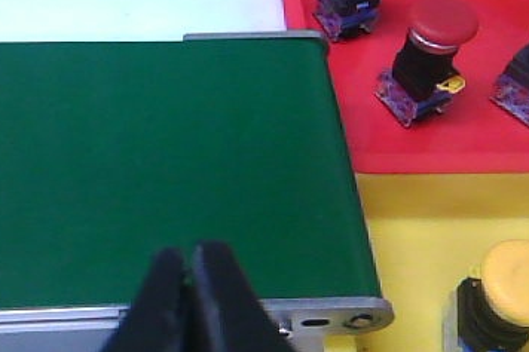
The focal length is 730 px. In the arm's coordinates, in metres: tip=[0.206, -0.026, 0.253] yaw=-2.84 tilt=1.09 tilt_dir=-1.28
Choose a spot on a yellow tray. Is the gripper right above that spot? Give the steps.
Yellow tray: at (415, 256)
Going straight down, the gripper lands: below the picture
Gap right in the picture ≈ 0.116 m
Gap up in the picture ≈ 0.144 m
Picture right, in the arm's axes = (cos(yaw), sin(yaw)) = (cos(-2.84), sin(-2.84)) = (-0.955, -0.297)
Picture up, in the arm's axes = (-sin(yaw), cos(yaw)) = (0.297, -0.955)
Move = gap right * picture right + gap up * picture up = 0.116 * (-0.955, -0.297) + 0.144 * (0.297, -0.955) = (-0.068, -0.172) m
New position = tip + move = (0.206, -0.026) + (-0.068, -0.172) = (0.138, -0.198) m
Distance to move = sqrt((-0.068)^2 + (-0.172)^2) = 0.185 m
Lined up (within 0.02 m)? 0.185 >= 0.02, so no
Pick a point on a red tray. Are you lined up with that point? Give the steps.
Red tray: at (459, 143)
Going straight down, the gripper lands: below the picture
Gap right in the picture ≈ 0.158 m
Gap up in the picture ≈ 0.218 m
Picture right, in the arm's axes = (cos(yaw), sin(yaw)) = (cos(-2.84), sin(-2.84)) = (-0.955, -0.297)
Picture up, in the arm's axes = (-sin(yaw), cos(yaw)) = (0.297, -0.955)
Move = gap right * picture right + gap up * picture up = 0.158 * (-0.955, -0.297) + 0.218 * (0.297, -0.955) = (-0.086, -0.255) m
New position = tip + move = (0.206, -0.026) + (-0.086, -0.255) = (0.120, -0.281) m
Distance to move = sqrt((-0.086)^2 + (-0.255)^2) = 0.269 m
Lined up (within 0.02 m)? 0.269 >= 0.02, so no
